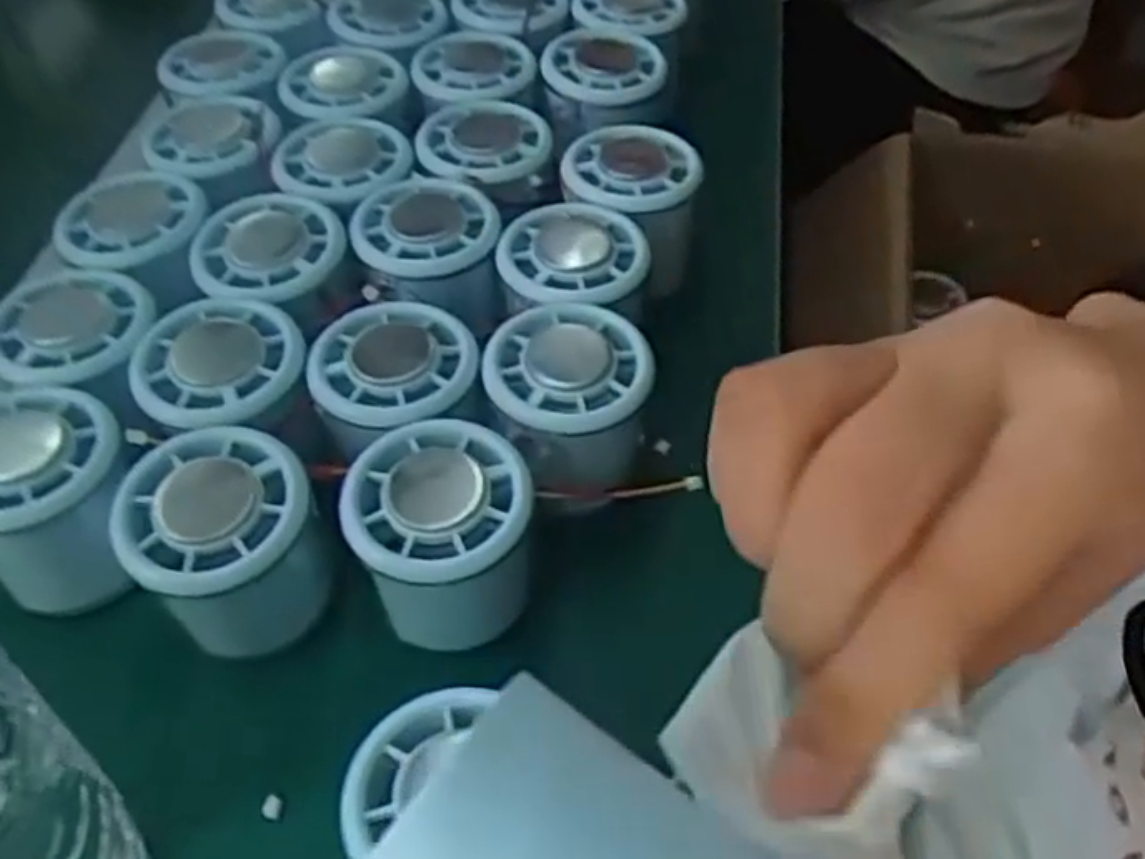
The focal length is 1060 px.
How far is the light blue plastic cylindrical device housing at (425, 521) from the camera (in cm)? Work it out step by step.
Edge pixels: (436, 418), (436, 651)
Real span ~ 7.4 cm
Span in the image = 651 - 418 = 233 px
Depth = focal length * real span / span in the image = 1060 * 7.4 / 233 = 33.7 cm
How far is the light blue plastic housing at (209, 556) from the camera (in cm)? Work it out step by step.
Edge pixels: (224, 425), (224, 658)
Real span ~ 7.3 cm
Span in the image = 658 - 425 = 233 px
Depth = focal length * real span / span in the image = 1060 * 7.3 / 233 = 33.2 cm
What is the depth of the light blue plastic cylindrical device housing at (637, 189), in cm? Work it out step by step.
Edge pixels: (650, 126), (651, 298)
Real span ~ 7.3 cm
Span in the image = sqrt((651 - 650)**2 + (298 - 126)**2) = 172 px
Depth = focal length * real span / span in the image = 1060 * 7.3 / 172 = 45.0 cm
